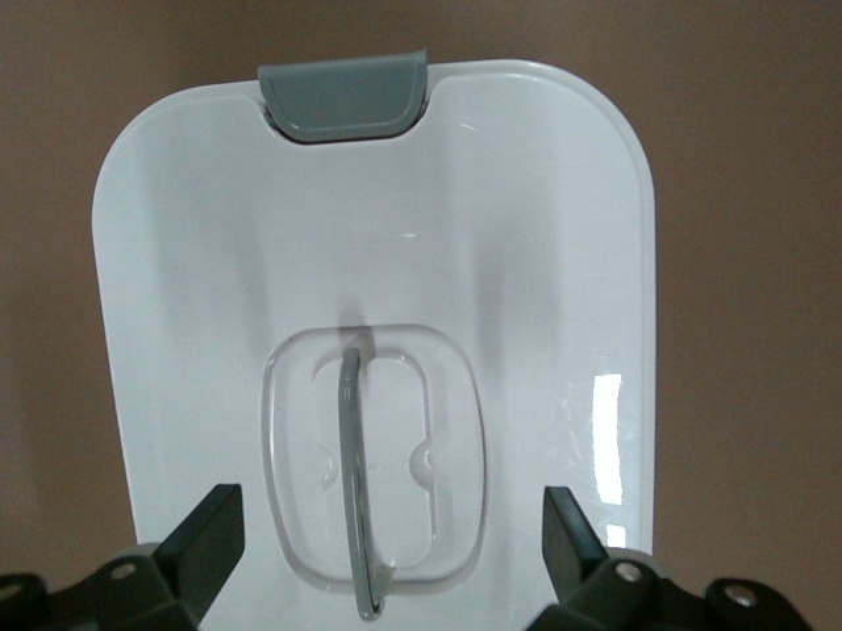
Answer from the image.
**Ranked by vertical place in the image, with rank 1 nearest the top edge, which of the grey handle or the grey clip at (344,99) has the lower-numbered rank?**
the grey clip

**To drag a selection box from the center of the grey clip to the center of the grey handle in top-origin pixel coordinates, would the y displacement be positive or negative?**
positive

